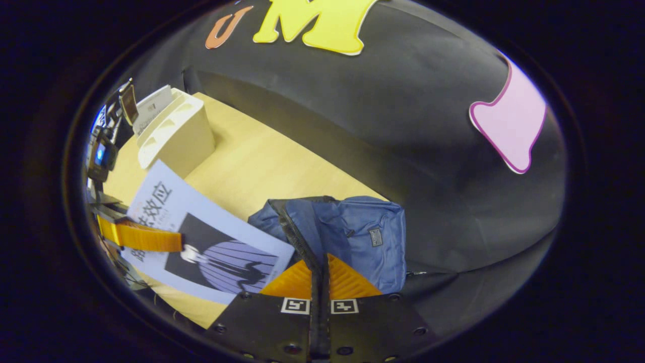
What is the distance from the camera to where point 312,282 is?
98 mm

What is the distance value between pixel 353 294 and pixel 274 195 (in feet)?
1.243

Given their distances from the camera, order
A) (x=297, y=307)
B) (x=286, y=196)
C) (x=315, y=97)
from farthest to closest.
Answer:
(x=286, y=196) → (x=315, y=97) → (x=297, y=307)

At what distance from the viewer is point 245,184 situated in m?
0.424

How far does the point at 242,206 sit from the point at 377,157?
1.191 ft

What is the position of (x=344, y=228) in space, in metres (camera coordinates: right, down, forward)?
(0.058, 0.080, 0.371)

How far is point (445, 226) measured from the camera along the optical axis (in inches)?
14.55

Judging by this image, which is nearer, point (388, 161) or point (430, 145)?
point (430, 145)

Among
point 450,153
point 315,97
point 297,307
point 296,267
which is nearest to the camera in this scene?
point 297,307

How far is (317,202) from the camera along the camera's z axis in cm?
39.0

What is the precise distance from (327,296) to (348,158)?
1.338 ft

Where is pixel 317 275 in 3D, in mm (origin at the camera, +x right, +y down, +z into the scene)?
(-2, 64, 108)

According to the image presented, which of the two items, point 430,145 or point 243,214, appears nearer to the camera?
point 430,145

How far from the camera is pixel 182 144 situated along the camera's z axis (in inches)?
11.23

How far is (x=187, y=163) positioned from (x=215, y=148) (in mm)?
128

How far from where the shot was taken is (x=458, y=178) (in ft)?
0.830

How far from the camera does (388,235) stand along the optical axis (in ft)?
1.210

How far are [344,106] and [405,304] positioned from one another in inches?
14.55

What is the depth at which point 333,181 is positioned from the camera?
485 mm

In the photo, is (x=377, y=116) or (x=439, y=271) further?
(x=439, y=271)

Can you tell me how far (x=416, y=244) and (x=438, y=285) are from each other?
0.701 feet

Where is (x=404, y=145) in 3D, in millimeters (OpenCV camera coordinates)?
(172, -117, 292)

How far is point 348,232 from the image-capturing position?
0.366m
